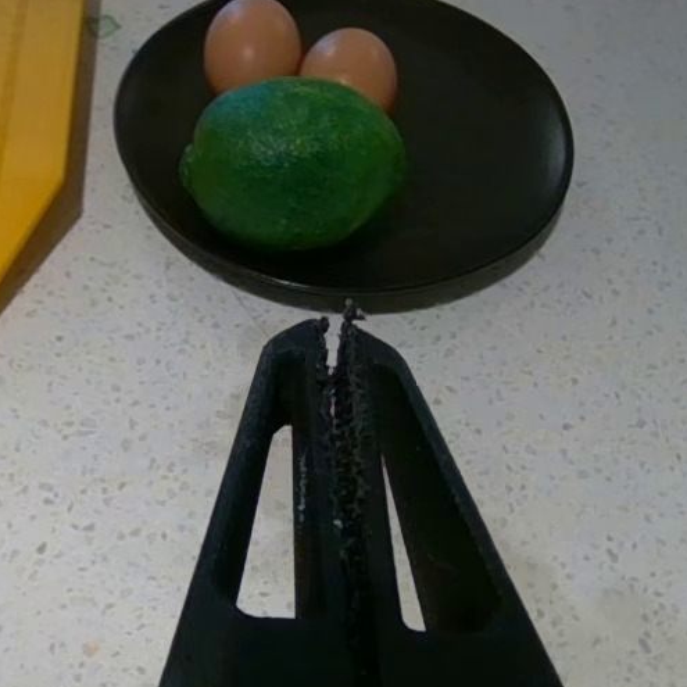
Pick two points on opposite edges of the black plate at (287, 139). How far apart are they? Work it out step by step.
True size ≈ 19.8 cm
Opposite edges: (117, 139), (571, 139)
Size in the image = 571 - 117 = 454 px
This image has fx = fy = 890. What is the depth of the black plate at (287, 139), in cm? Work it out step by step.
Depth = focal length · true size / size in the image = 890 · 19.8 / 454 = 38.8 cm
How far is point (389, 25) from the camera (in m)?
0.44
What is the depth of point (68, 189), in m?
0.39
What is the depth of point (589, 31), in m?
0.46
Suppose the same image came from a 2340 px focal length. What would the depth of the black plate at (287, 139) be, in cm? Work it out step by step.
Depth = focal length · true size / size in the image = 2340 · 19.8 / 454 = 102.1 cm
